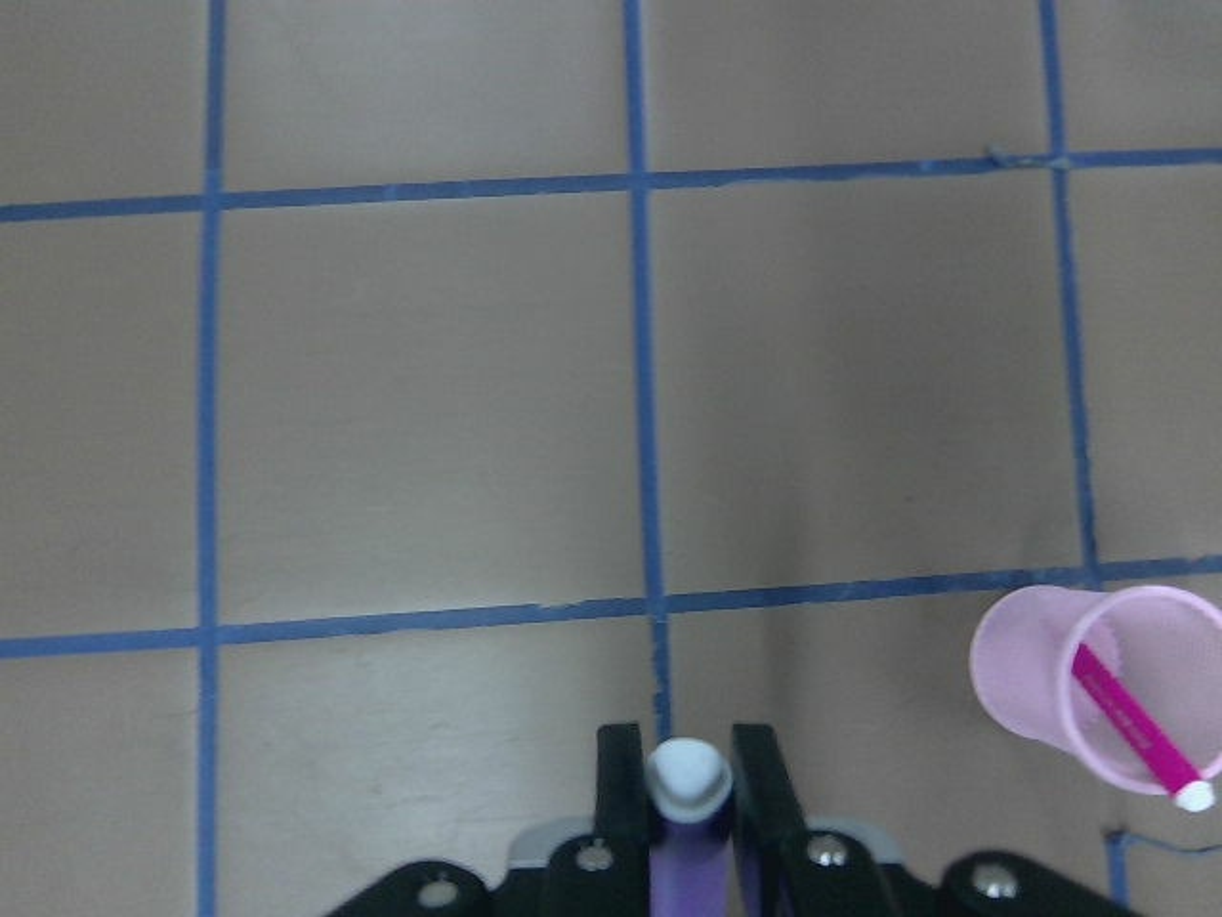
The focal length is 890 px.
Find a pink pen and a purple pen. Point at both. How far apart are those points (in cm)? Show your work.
Pink pen: at (1135, 725), depth ≈ 39.6 cm
Purple pen: at (690, 782), depth ≈ 13.5 cm
Offset across the image ≈ 23.2 cm
Depth offset = 39.6 − 13.5 = 26.1 cm
Distance = √(offset across the image² + depth offset²) = √(23.2² + 26.1²) = 34.9 cm
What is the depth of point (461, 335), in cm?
49.3
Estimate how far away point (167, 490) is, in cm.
47.9
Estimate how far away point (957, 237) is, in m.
0.508
